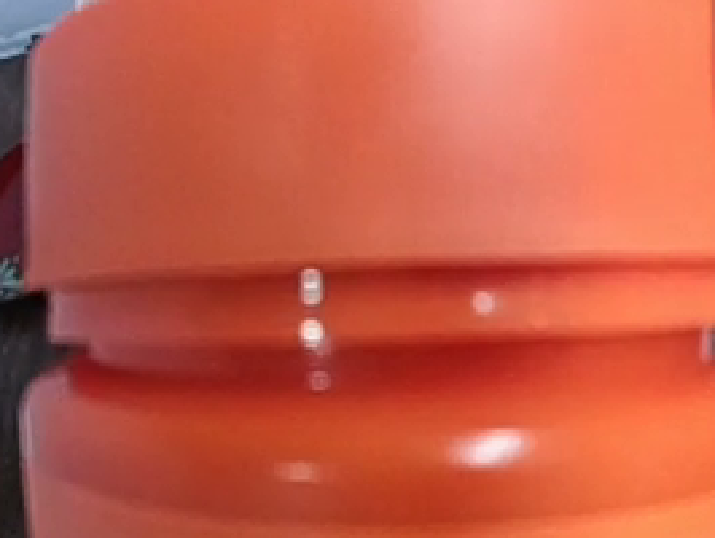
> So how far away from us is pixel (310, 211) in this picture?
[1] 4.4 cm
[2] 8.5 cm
[1] 4.4 cm
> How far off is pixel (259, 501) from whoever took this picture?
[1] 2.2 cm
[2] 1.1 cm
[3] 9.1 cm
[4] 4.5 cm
[4] 4.5 cm
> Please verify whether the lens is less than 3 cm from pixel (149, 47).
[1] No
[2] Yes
[1] No
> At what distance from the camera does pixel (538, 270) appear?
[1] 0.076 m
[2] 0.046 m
[2] 0.046 m
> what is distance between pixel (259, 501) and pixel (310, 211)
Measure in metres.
0.015 m
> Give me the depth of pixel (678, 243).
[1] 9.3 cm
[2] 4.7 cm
[2] 4.7 cm
